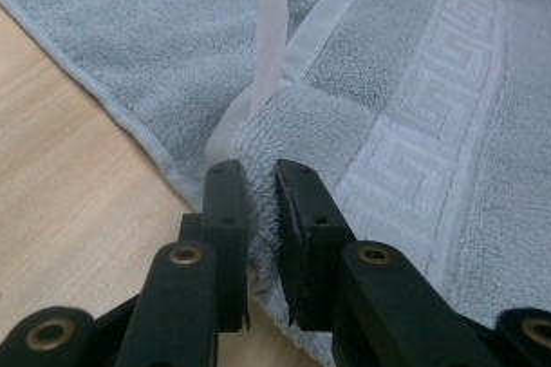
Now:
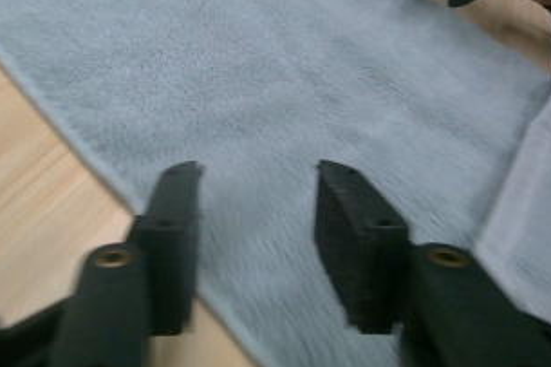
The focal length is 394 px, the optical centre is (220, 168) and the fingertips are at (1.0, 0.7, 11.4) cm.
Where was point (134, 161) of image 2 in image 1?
[110, 69]
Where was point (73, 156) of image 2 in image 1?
[53, 63]
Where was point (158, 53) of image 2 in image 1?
out of view
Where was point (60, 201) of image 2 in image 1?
[44, 103]
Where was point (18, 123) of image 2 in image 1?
[4, 38]
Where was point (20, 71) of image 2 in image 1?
out of view
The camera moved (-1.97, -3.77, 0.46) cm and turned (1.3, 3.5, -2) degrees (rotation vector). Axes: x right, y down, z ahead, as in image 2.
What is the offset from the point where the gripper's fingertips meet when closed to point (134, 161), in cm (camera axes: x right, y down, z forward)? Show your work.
Same point in image 1: (110, 69)
Lens distortion: small
Without the rotation = (110, 69) rotated by (-1.3, -3.5, 2) degrees = (88, 72)
Shift in y = 72 − 161 = -89 px
Pixels from centre = 72 − 168 = -96 px
Depth = (focal length × move down − pixels from centre × move ahead) ÷ shift = (394 × (-3.77) − (-96) × 0.46) ÷ (-89) = (-1485.38 − (-44.16)) ÷ (-89) = -1441.22 ÷ (-89) = 16.2 cm
Right of the camera = (x − centre x) × depth ÷ focal length = (134 − 220) × 16.2 ÷ 394 = -3.5 cm
Down from the camera = (y − centre y) × depth ÷ focal length = (161 − 168) × 16.2 ÷ 394 = -0.3 cm
From the fingertips = (right, down, depth) − fingertips = (-3.5, -0.3, 16.2) − (1.0, 0.7, 11.4) = (-4.5, -1.0, 4.8) cm
Would closing now pinch that exact spot? no
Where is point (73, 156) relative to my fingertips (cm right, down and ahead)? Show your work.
Same point in image 1: (53, 63)
Lens distortion: small
Without the rotation = (53, 63) rotated by (-1.3, -3.5, 2) degrees = (29, 63)
Shift in y = 63 − 156 = -93 px
Pixels from centre = 63 − 168 = -105 px
Depth = (focal length × move down − pixels from centre × move ahead) ÷ shift = (394 × (-3.77) − (-105) × 0.46) ÷ (-93) = (-1485.38 − (-48.3)) ÷ (-93) = -1437.08 ÷ (-93) = 15.5 cm
Right of the camera = (x − centre x) × depth ÷ focal length = (73 − 220) × 15.5 ÷ 394 = -5.8 cm
Down from the camera = (y − centre y) × depth ÷ focal length = (156 − 168) × 15.5 ÷ 394 = -0.5 cm
From the fingertips = (right, down, depth) − fingertips = (-5.8, -0.5, 15.5) − (1.0, 0.7, 11.4) = (-6.8, -1.2, 4.1) cm
Would closing now pinch that exact spot? no
